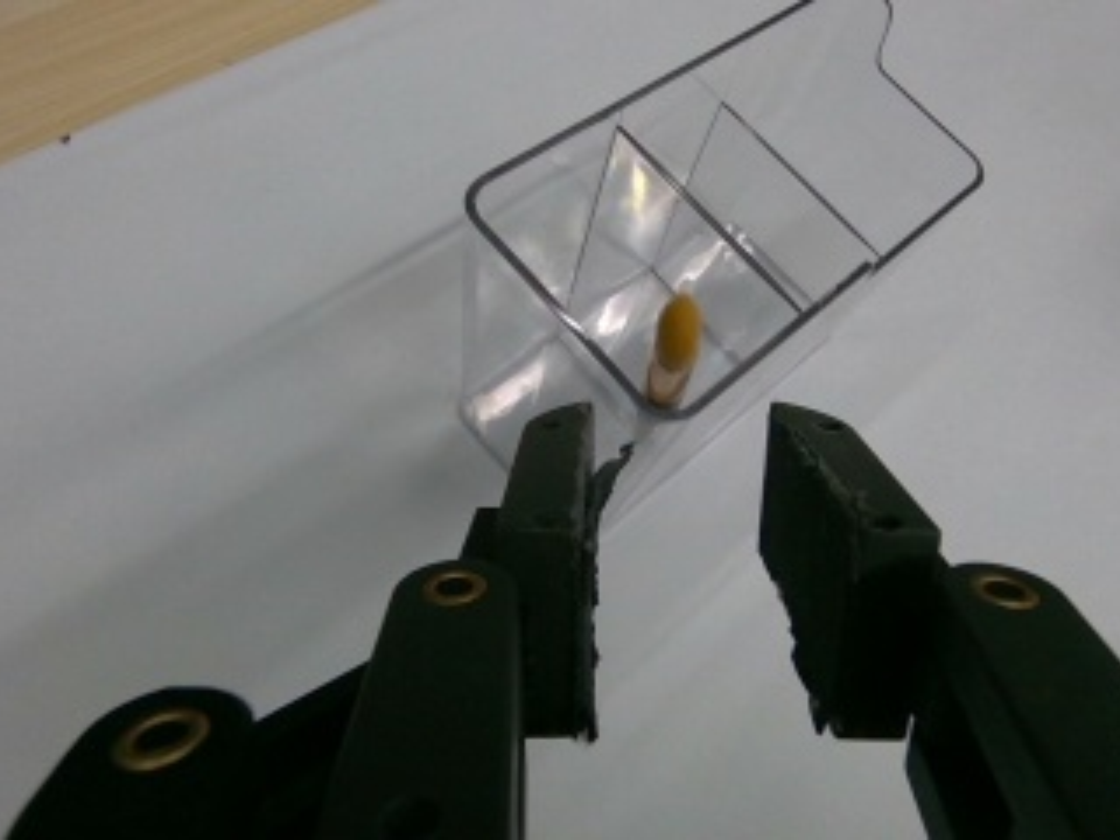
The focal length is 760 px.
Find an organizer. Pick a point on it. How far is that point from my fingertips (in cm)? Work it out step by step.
Where the fingertips would meet: at (685, 463), depth ≈ 11.2 cm
Organizer: at (736, 190), depth ≈ 20.8 cm
Ahead = object depth − fingertip depth = 20.8 − 11.2 = 9.6 cm
Right of the fingertips ≈ 2.3 cm
Down from the fingertips ≈ -6.9 cm
Distance = √(ahead² + right² + down²) = √(9.6² + 2.3² + (-6.9)²) = 12.0 cm
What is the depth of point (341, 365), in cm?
23.1
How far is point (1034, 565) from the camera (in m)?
0.254
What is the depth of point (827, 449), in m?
0.090
